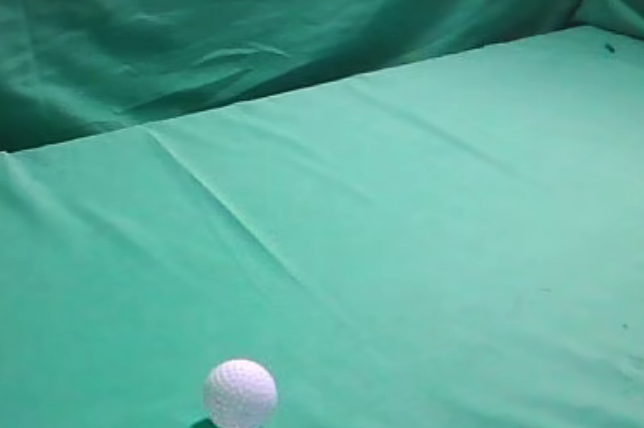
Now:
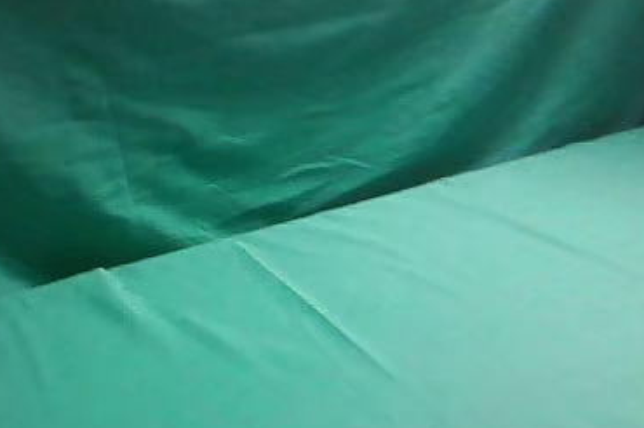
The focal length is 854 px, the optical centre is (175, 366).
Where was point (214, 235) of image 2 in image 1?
[126, 122]
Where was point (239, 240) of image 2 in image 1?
[151, 129]
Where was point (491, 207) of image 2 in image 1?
[407, 108]
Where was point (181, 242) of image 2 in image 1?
[91, 128]
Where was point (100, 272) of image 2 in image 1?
[2, 156]
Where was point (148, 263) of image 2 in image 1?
[54, 149]
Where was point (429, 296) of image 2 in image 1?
[339, 199]
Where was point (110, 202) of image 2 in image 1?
[14, 79]
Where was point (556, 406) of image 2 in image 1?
[453, 317]
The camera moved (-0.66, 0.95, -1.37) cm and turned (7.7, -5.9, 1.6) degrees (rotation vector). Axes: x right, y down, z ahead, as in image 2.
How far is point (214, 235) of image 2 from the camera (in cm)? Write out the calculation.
Match in image 1: (126, 122)
Lens distortion: small
Without the rotation = (126, 122) rotated by (-7.7, 5.9, -1.6) degrees = (209, 243)
Shift in y = 243 - 235 = 8 px, too small to triangulate
Depth by eye ≈ 85.1 cm
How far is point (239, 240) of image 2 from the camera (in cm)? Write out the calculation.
Match in image 1: (151, 129)
Lens distortion: small
Without the rotation = (151, 129) rotated by (-7.7, 5.9, -1.6) degrees = (234, 248)
Shift in y = 248 - 240 = 8 px, too small to triangulate
Depth by eye ≈ 80.8 cm
